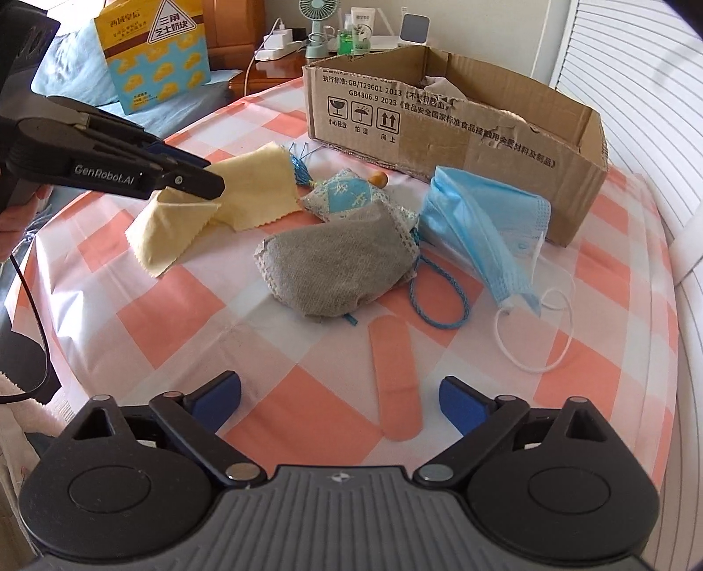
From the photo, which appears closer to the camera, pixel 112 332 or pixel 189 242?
pixel 112 332

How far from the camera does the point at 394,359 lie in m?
0.16

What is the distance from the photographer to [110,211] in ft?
0.77

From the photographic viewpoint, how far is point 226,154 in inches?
10.91

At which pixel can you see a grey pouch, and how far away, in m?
(338, 264), 0.171 m

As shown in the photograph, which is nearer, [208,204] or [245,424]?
[245,424]

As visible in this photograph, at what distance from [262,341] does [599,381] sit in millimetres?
196

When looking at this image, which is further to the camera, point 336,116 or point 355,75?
point 336,116

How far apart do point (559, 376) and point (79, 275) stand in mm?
328

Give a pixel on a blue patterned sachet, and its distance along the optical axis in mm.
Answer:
[347,193], 206 mm

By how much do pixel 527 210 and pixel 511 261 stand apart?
0.230 feet

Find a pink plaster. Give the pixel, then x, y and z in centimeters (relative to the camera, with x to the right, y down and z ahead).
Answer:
(393, 378), at (2.5, 3.8, 15.5)

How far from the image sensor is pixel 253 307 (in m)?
0.18

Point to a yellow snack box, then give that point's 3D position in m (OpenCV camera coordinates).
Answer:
(154, 57), at (-0.417, -0.538, 0.484)

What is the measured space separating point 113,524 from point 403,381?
13.6 cm

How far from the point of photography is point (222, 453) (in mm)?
67

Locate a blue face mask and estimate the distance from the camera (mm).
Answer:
(483,220), 149 mm

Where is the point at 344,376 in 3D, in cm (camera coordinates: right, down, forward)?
(0.1, 3.6, 15.5)

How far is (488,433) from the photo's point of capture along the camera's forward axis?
0.246 feet

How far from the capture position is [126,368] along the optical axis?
0.497 feet

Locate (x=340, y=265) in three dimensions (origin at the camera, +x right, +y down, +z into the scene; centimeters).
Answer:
(-0.1, -1.9, 17.1)

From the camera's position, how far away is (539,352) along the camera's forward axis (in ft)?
0.53
